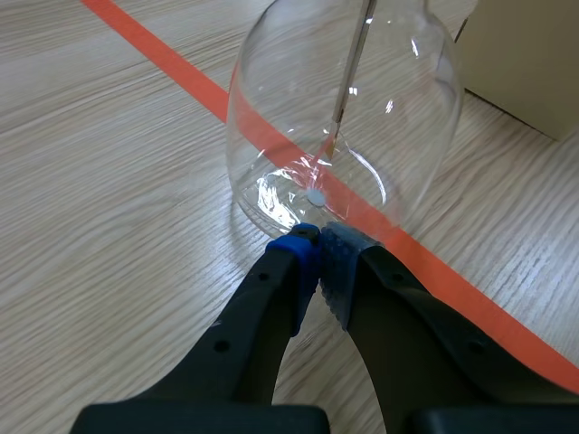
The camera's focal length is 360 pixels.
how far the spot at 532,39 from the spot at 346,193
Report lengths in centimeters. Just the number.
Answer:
15.9
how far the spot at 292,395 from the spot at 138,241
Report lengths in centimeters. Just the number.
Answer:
9.6
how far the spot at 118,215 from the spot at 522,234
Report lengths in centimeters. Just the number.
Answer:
20.7
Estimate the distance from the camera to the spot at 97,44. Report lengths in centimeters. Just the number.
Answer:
25.2
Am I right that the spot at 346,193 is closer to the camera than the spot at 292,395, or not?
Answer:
no
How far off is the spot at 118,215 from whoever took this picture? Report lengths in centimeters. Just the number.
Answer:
17.2
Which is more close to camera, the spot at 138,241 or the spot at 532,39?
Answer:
spot at 138,241
